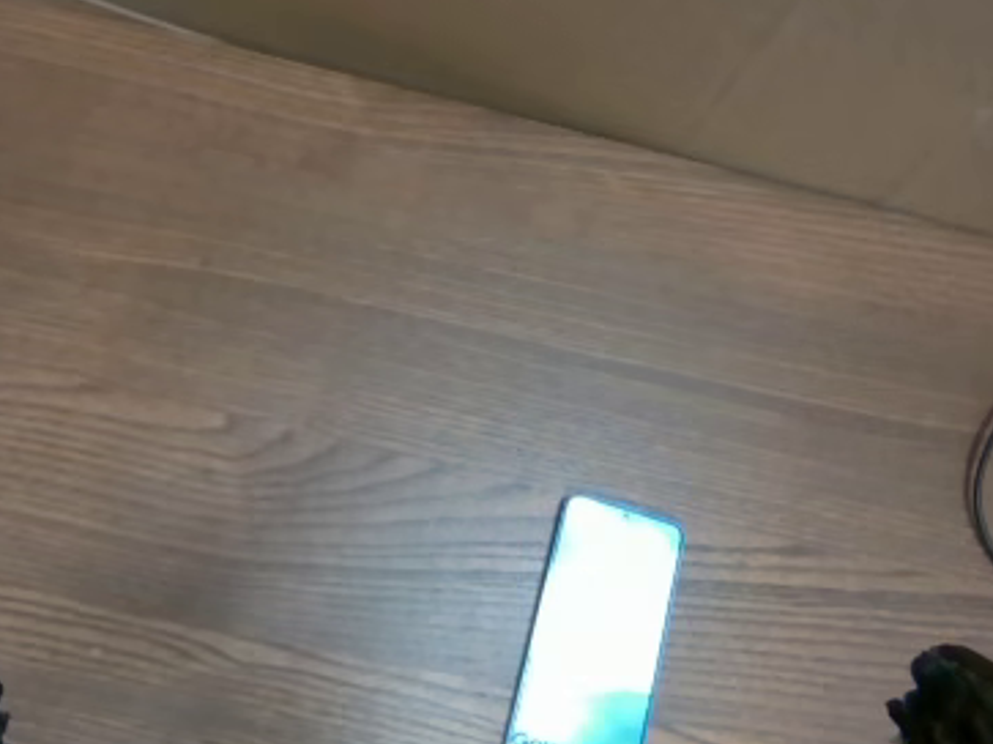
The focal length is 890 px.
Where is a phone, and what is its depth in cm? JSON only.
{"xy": [589, 668], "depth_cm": 50.5}
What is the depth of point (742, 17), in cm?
50.4
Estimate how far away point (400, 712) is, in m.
0.491
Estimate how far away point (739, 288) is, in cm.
60.2
